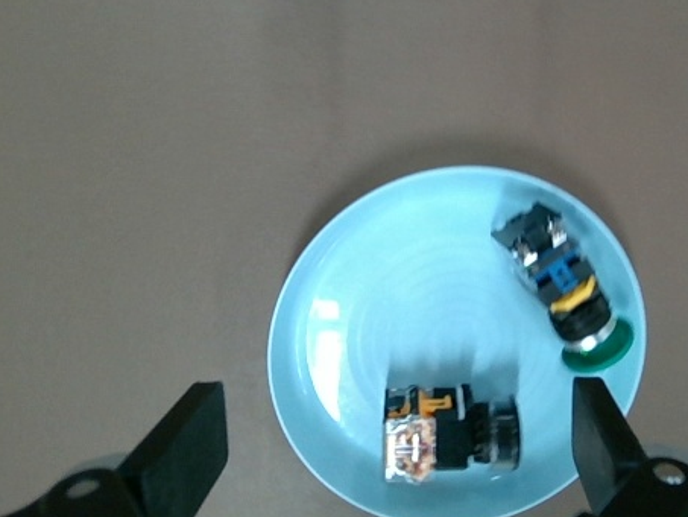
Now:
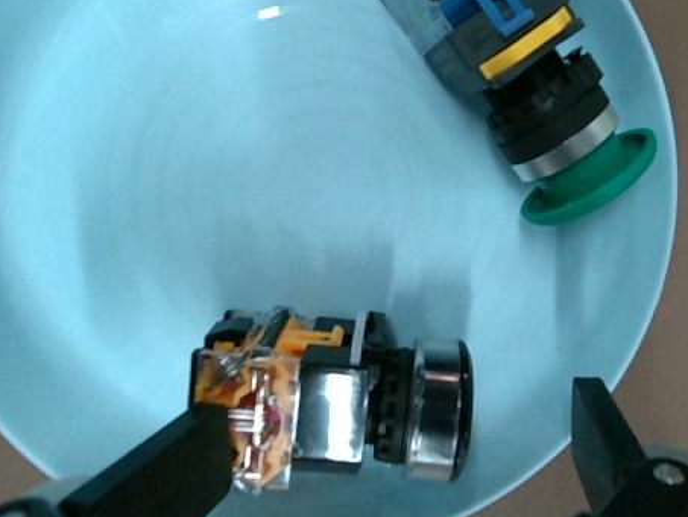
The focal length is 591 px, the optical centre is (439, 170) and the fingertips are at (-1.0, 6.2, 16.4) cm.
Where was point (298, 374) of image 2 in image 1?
[435, 427]
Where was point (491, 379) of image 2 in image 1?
[540, 434]
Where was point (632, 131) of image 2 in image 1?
[623, 323]
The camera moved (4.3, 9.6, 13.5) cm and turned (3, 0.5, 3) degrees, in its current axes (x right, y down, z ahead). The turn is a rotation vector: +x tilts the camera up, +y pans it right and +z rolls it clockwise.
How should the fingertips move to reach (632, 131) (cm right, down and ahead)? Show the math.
Match in image 1: (623, 323)
Lens distortion: small
Corrected for the turn = (623, 323) rotated by (-3, -0.5, -3) degrees = (629, 346)
Disparity in y = 346 - 131 = 215 px
Pixels from centre = 346 - 170 = 176 px
Depth = (focal length * move down - pixels from centre * move ahead) / disparity = (591 * 9.6 - 176 * 13.5) / 215 = (5673.6 - 2376) / 215 = 3297.6 / 215 = 15.3 cm
Right of the camera = (x - centre x) * depth / focal length = (632 - 439) * 15.3 / 591 = 5.0 cm
Down from the camera = (y - centre y) * depth / focal length = (131 - 170) * 15.3 / 591 = -1.0 cm
From the fingertips = (right, down, depth) - fingertips = (5.0, -1.0, 15.3) - (-1.0, 6.2, 16.4) = (6.0, -7.2, -1.1) cm
Between the fingers? no
